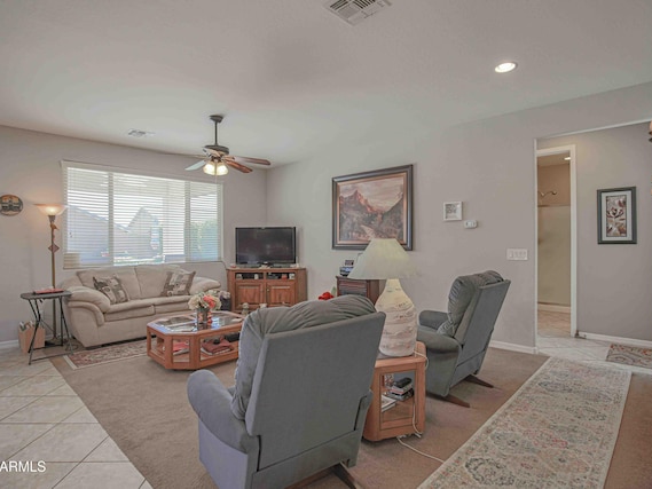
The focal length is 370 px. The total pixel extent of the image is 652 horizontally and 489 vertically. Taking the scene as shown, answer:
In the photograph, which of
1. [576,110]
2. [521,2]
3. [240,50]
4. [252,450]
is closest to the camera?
[252,450]

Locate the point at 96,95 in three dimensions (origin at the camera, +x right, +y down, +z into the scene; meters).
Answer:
(-2.28, -1.49, 3.70)

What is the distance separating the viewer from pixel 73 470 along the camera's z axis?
2.08 metres

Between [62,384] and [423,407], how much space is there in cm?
316

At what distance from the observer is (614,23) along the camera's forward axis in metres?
2.50

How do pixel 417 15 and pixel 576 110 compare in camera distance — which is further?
pixel 576 110

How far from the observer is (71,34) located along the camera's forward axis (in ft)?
8.61

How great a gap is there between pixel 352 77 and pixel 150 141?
11.5 feet

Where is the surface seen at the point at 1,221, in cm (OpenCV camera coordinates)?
(-405, -29, 466)

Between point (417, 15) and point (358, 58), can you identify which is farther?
point (358, 58)

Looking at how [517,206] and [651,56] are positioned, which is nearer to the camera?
[651,56]

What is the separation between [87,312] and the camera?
14.3ft

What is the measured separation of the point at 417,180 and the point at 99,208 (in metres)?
4.61

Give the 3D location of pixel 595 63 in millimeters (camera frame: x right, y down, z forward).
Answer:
(2260, -1518, 3064)

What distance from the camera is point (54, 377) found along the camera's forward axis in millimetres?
3522

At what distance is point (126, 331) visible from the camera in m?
4.68

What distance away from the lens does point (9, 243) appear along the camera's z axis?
15.4ft

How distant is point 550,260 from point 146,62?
683cm

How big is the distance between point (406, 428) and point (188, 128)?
4.30m

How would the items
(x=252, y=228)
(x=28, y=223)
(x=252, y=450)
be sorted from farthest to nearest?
1. (x=252, y=228)
2. (x=28, y=223)
3. (x=252, y=450)

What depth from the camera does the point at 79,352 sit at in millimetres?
4311

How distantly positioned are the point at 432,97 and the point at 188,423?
3.68m

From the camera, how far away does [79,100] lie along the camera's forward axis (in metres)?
3.82
